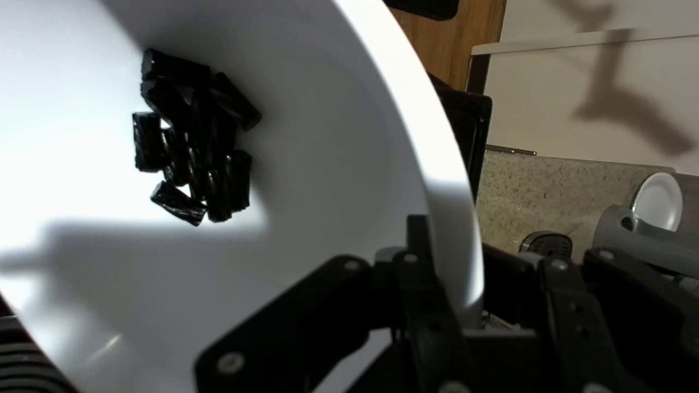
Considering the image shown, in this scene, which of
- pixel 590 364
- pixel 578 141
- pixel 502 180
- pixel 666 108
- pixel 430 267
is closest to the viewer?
pixel 590 364

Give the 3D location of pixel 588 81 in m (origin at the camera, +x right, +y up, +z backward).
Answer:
(0.866, 0.423, -1.464)

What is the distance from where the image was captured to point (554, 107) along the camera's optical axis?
1.56 m

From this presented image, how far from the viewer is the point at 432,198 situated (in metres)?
0.11

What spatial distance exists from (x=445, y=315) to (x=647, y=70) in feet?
5.27

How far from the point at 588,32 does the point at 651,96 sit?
13.52 inches

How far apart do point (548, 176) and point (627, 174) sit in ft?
0.99

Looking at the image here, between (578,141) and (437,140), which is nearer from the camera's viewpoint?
(437,140)

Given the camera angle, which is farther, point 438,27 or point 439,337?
point 438,27

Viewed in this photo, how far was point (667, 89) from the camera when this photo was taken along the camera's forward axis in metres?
1.26

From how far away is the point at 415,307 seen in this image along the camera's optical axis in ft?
0.31

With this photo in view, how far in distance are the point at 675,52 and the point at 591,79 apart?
9.84 inches

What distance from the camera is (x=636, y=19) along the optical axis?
4.728 feet

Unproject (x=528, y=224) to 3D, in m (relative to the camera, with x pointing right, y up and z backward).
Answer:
(0.418, -0.063, -0.946)

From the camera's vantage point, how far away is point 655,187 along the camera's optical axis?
1.12m

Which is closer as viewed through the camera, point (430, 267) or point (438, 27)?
point (430, 267)

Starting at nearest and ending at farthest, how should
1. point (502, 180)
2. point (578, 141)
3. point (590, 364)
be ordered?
point (590, 364)
point (502, 180)
point (578, 141)

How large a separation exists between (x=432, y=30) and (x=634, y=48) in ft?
2.38

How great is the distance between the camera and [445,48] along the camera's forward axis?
68.53 inches

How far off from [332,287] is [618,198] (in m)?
1.19

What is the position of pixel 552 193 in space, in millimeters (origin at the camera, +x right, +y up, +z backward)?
(472, 9, -941)

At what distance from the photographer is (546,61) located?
1.60 m

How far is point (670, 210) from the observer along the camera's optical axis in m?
1.16
